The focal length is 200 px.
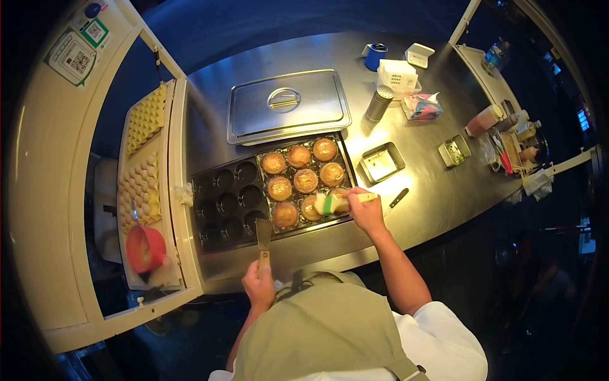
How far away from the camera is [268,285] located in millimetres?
407

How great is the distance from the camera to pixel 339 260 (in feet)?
2.381

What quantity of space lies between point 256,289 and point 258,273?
0.053 metres

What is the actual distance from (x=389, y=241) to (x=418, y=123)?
1.802 feet

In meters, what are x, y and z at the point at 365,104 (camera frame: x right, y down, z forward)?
(0.251, -0.387, 0.751)

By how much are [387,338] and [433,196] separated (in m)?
0.582

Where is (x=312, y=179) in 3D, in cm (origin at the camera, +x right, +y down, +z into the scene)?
(1.5, -4.6, 60.0)

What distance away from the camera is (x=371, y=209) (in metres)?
0.415

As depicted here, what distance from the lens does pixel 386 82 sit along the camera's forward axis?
23.95 inches

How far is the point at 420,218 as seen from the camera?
0.611 metres

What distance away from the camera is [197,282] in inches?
23.13

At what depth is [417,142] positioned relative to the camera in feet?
2.151

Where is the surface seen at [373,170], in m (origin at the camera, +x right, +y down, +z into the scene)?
(0.227, -0.082, 0.640)

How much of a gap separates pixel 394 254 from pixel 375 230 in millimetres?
69

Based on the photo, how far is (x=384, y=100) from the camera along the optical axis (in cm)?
53.6

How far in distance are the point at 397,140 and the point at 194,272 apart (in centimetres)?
92.2

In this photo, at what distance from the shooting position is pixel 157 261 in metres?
0.431
